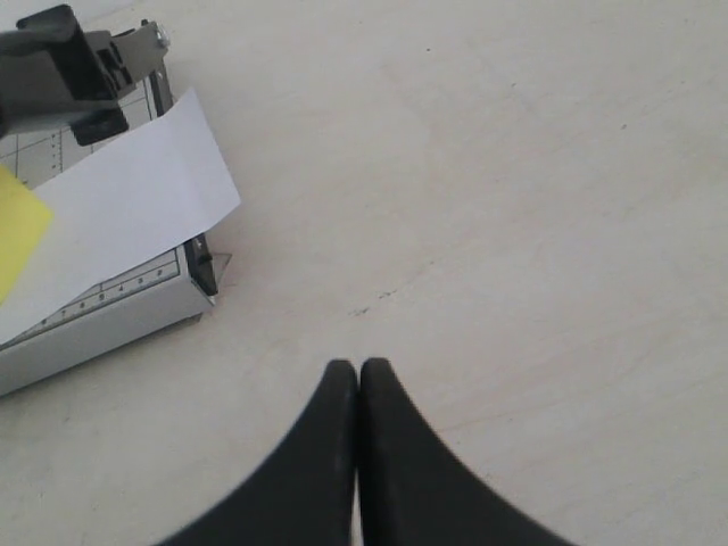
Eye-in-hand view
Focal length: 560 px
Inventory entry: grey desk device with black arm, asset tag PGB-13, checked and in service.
1. How much farther into the scene does the paper @ (126, 205) lie than the spot at pixel (628, 329)? (in centimetres) Round it. Return JSON.
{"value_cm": 6}
2. Is it the case that the spot at pixel (680, 405) lies farther from the camera than the spot at pixel (322, 324)? Return JSON.
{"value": false}
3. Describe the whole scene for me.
A pale, lightly marked surface fills most of the view. At the left is a grey device with a lined top and black parts, with a white sheet and something yellow lying over it. Dark gripper fingers reach in from the bottom edge.
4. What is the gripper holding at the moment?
Nothing
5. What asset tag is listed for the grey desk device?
PGB-13
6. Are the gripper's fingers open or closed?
Closed, or very nearly so
7. How distant is the paper @ (126, 205) from the spot at pixel (717, 270)? (in centimetres) Round it. Return JSON.
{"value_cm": 30}
8. In three-dimensional space, how far apart are the spot at pixel (373, 350) and the spot at pixel (337, 124)? (in centimetres) Round it. Return JSON.
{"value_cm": 16}
